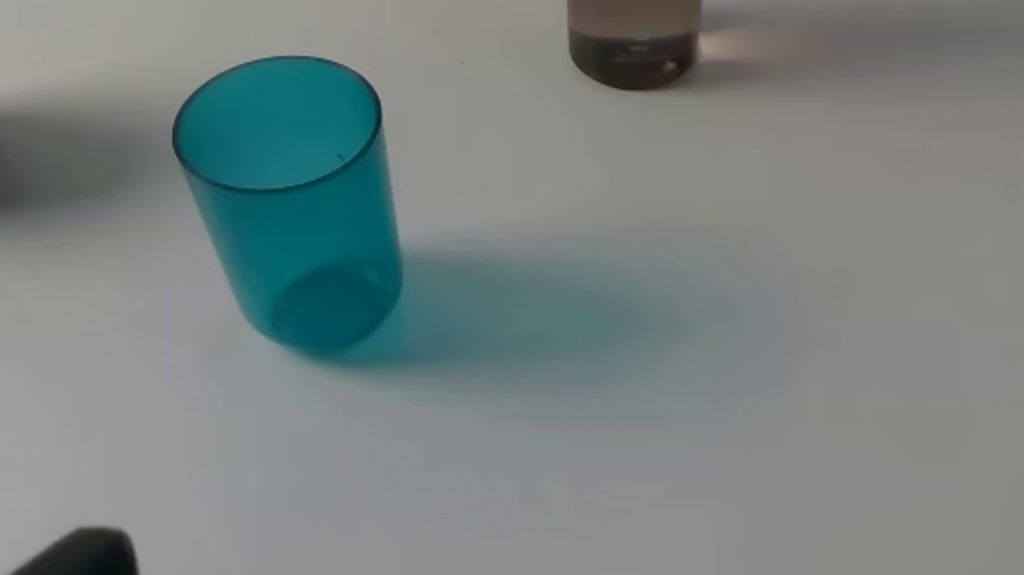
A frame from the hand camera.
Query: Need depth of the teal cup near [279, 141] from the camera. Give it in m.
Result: around 0.454m
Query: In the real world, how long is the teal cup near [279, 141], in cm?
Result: around 10.9cm
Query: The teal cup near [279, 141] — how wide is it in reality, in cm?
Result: around 6.2cm
